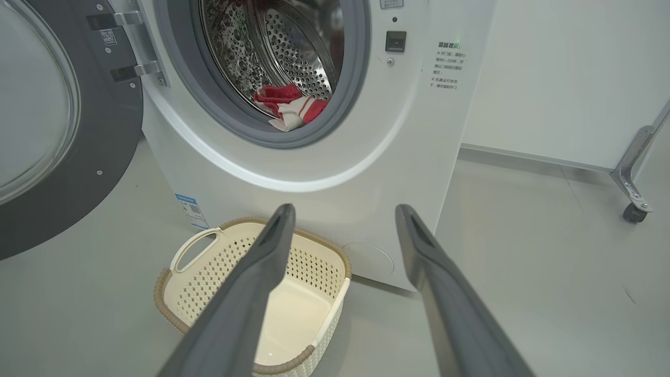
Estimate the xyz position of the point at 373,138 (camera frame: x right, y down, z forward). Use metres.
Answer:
(0.053, -0.065, 0.345)

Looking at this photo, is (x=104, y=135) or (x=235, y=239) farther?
(x=235, y=239)

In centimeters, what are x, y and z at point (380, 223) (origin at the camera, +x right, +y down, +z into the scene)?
(7.4, 5.9, 41.2)

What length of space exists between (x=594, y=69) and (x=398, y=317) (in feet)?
2.629

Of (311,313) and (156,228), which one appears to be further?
(156,228)

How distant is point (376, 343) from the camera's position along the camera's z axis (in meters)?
0.441

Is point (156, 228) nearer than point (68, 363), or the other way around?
point (68, 363)

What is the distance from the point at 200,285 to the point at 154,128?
0.985 feet

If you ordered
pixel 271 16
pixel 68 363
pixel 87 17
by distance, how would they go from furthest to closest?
pixel 271 16 → pixel 68 363 → pixel 87 17

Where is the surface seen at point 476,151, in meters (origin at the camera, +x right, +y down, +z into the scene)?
(0.544, -0.137, 0.975)

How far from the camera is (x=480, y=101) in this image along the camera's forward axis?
794 mm

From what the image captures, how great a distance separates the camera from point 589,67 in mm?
636

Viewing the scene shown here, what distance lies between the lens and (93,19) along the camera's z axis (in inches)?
12.34

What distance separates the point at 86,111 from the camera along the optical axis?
33.1cm

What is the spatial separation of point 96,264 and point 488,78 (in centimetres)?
115.4

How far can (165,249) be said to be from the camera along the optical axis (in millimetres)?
622

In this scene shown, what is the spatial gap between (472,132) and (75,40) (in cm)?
97.3

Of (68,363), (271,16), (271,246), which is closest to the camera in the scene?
(271,246)

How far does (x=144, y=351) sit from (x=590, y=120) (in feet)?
3.943

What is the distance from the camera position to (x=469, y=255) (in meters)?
0.596

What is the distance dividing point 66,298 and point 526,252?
1.033 m

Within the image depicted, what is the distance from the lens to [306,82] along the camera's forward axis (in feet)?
2.245

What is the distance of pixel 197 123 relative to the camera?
0.452m
